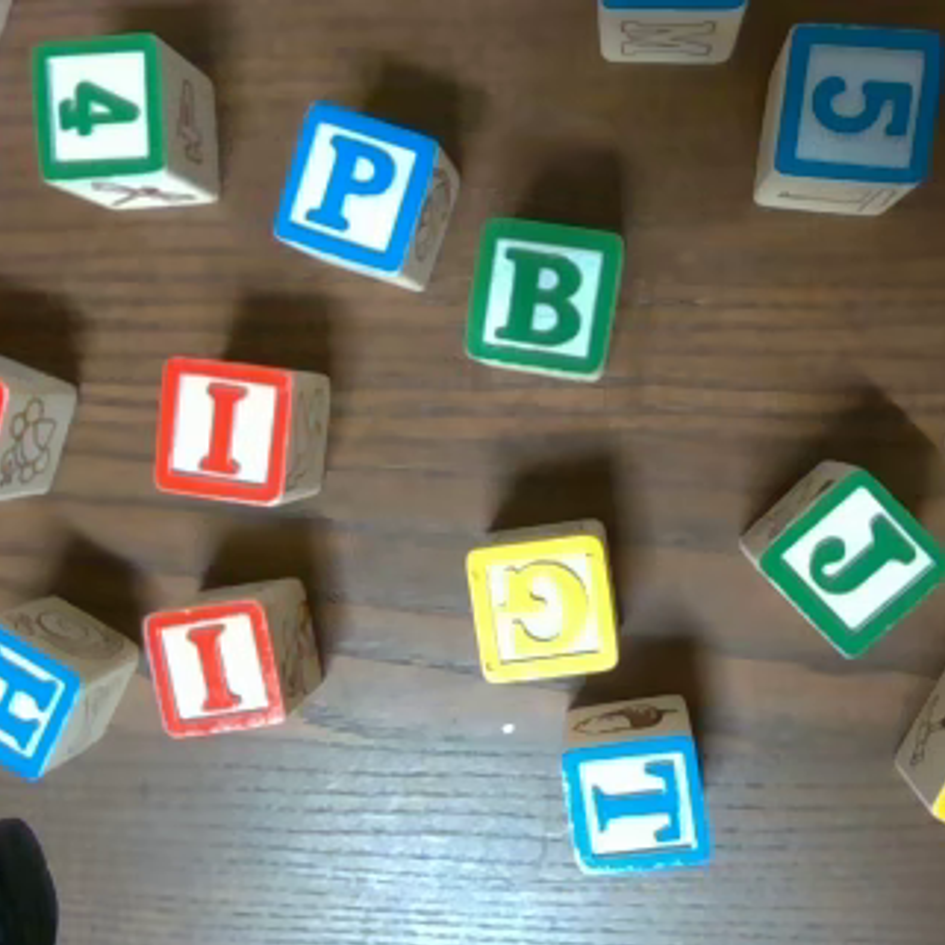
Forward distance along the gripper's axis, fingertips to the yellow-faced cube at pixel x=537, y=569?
4.5 inches

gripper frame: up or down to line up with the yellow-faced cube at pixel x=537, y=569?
Down

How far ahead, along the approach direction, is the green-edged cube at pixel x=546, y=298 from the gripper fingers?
5.2 inches

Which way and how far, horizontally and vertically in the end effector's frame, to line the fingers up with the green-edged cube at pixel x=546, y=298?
Right: 0.3 inches / up: 1.2 inches

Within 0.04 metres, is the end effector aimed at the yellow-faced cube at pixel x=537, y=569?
Yes

